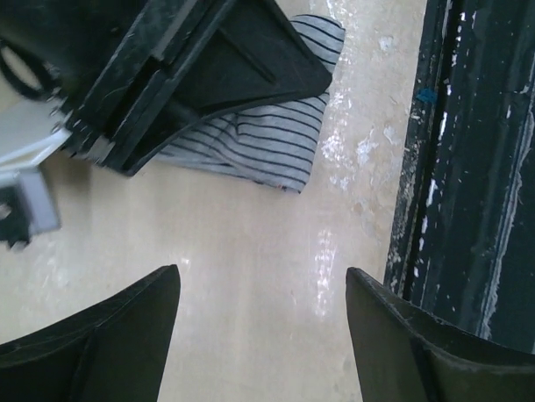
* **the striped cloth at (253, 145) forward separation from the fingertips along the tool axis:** 9 centimeters
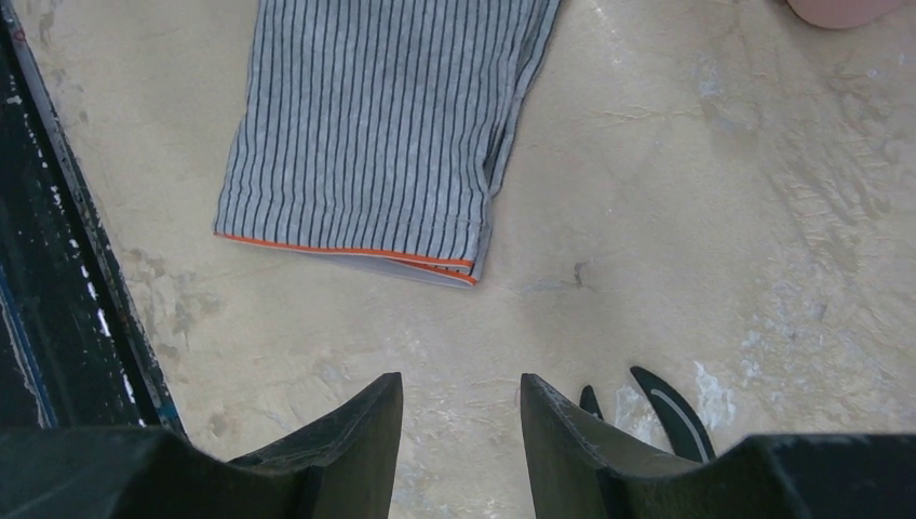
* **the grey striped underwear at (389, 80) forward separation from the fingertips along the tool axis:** 18 centimeters
